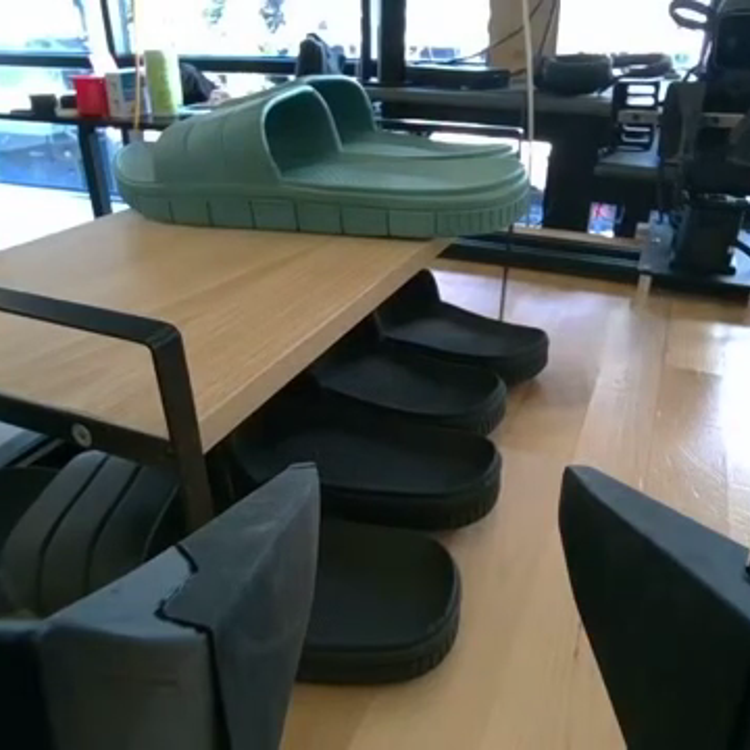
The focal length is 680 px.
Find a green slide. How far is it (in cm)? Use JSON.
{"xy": [248, 167], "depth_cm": 36.4}
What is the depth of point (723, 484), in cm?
40.7
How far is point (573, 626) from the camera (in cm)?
31.0
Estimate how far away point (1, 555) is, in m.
0.343
